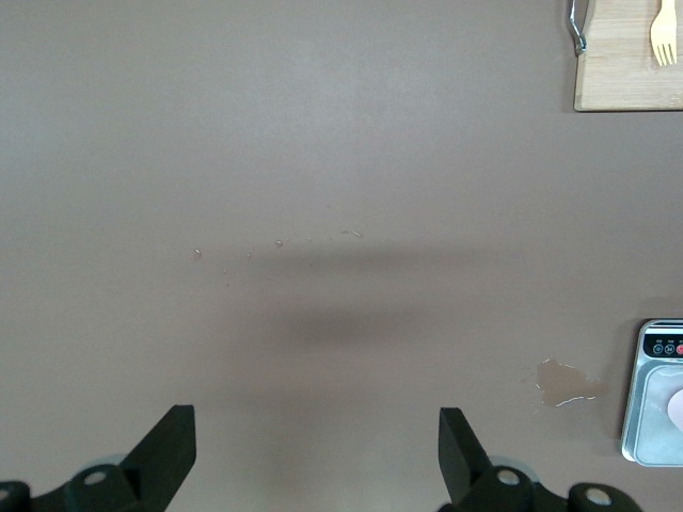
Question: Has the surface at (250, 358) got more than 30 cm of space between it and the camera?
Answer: yes

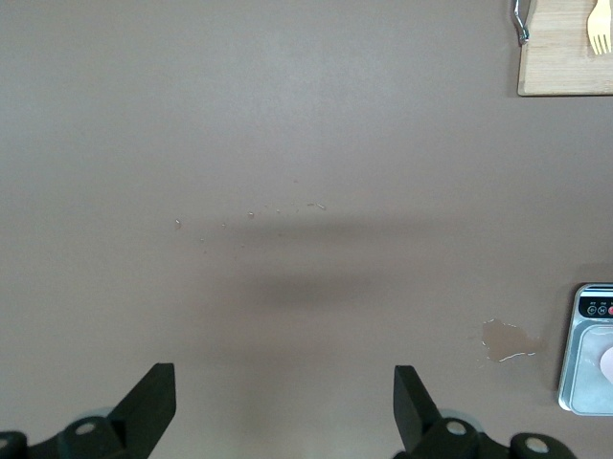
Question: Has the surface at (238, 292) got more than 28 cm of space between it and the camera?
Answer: yes

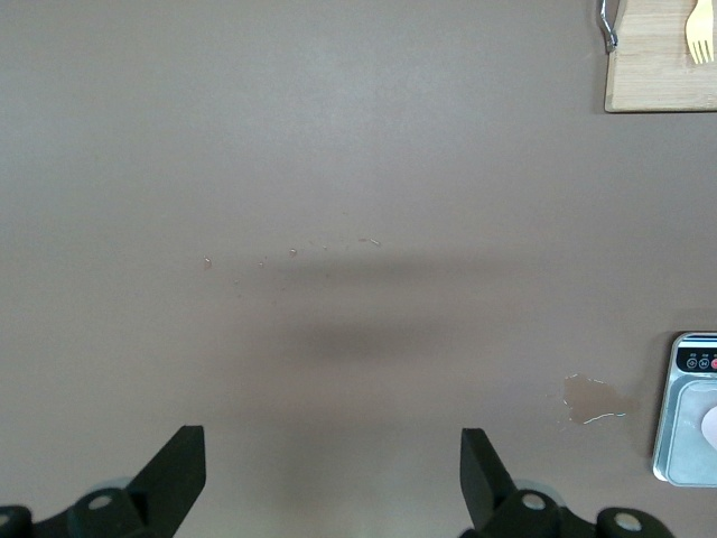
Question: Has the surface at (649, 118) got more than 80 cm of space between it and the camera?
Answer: no

